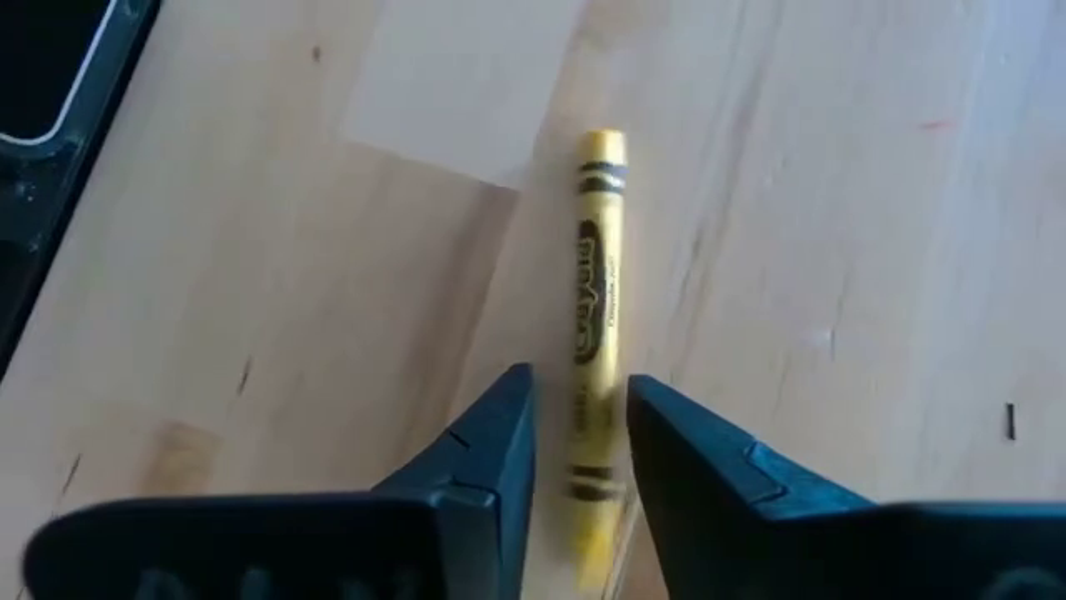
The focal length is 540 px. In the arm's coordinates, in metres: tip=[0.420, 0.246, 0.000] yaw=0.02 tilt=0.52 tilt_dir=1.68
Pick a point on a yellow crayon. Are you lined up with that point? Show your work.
Yellow crayon: pixel (593, 489)
Spot straight below the gripper: (595, 392)
Error right in the picture: about 0.000 m
Error up in the picture: about -0.019 m
Picture right, in the arm's axes = (cos(yaw), sin(yaw)) = (cos(0.02), sin(0.02)) = (1.000, 0.020)
Picture up, in the arm's axes = (-sin(yaw), cos(yaw)) = (-0.020, 1.000)
Move = error right * picture right + error up * picture up = 0.000 * (1.000, 0.020) + (-0.019) * (-0.020, 1.000) = (0.000, -0.019) m
New position = tip + move = (0.420, 0.246) + (0.000, -0.019) = (0.420, 0.227) m
Length of the move = sqrt(0.000^2 + (-0.019)^2) = 0.019 m
Lined up (within 0.02 m)? 0.019 < 0.02, so yes
